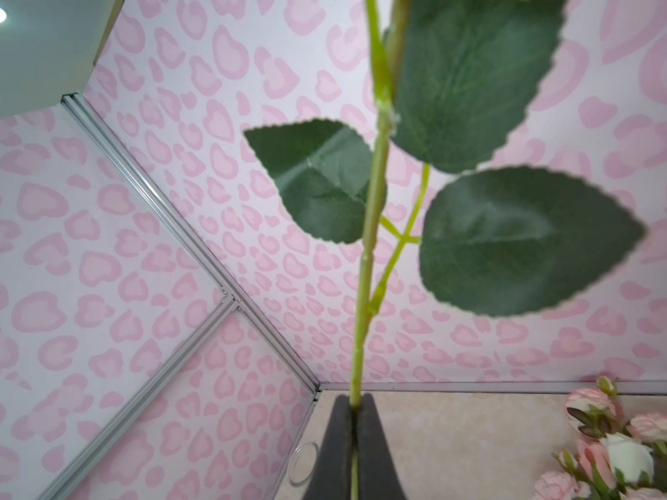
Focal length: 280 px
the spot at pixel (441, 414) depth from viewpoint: 607 mm
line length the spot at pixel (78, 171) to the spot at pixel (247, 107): 427 mm
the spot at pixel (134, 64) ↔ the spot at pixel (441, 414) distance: 921 mm
